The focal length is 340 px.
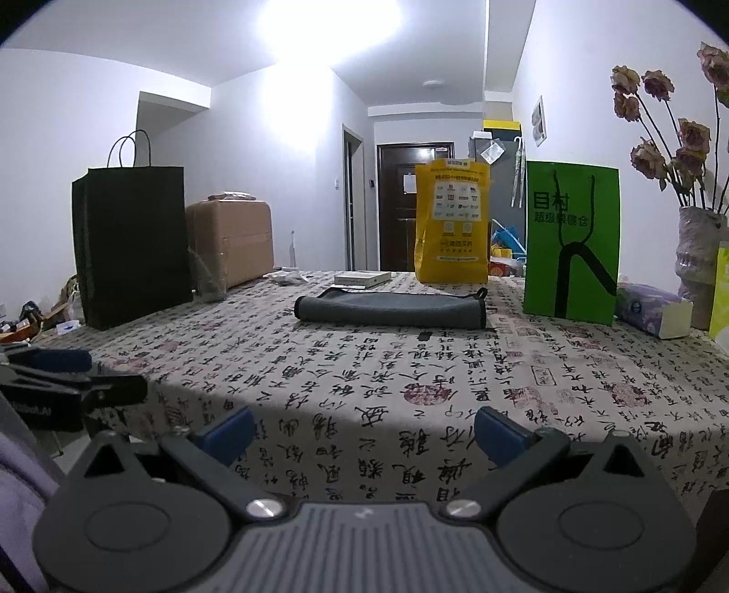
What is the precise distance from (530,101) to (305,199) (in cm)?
227.0

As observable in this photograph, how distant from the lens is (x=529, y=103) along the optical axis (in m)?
2.223

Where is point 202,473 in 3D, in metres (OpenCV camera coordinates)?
(-0.037, 0.032, 0.064)

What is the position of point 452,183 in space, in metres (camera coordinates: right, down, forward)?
(0.198, -0.340, 0.722)

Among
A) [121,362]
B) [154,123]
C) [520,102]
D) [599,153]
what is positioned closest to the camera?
[121,362]

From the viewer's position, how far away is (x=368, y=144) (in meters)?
4.400

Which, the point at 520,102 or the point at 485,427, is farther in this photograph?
the point at 520,102

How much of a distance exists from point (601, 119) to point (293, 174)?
271.0 centimetres

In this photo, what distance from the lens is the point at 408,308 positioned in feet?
1.602

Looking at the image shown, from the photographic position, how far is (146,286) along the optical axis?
1.975ft

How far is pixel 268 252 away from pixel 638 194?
1257 mm

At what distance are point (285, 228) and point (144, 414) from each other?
3064 mm

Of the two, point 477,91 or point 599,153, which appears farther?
point 477,91

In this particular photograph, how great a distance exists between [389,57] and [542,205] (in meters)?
3.461

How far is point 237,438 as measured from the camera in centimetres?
11.4

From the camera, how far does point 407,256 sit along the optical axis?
4.945 metres

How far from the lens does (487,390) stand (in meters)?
0.301

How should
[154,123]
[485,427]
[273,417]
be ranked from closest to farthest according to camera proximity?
[485,427]
[273,417]
[154,123]

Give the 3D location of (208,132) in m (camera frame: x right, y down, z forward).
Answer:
(-1.781, -2.209, 3.044)

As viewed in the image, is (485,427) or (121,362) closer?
(485,427)

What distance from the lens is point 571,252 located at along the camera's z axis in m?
0.482

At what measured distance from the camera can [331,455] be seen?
0.898 ft

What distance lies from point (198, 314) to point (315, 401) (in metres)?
0.434
